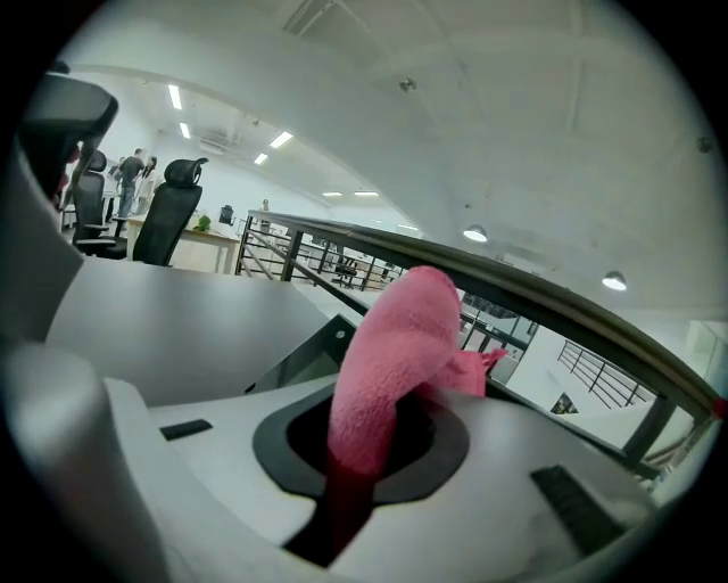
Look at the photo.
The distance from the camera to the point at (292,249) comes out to 0.86 meters.
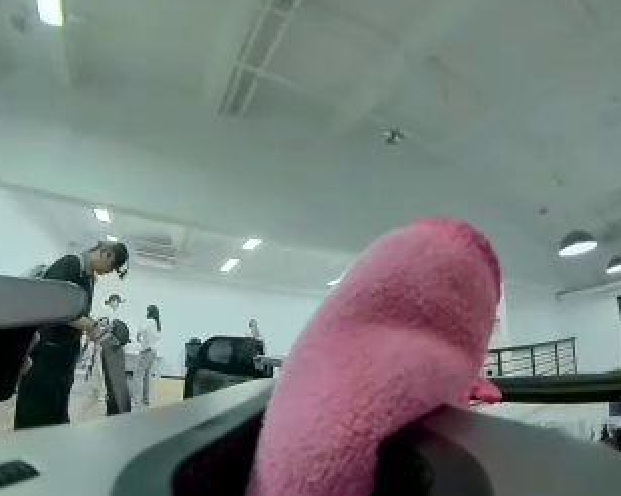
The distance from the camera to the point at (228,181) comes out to 2.88 meters.
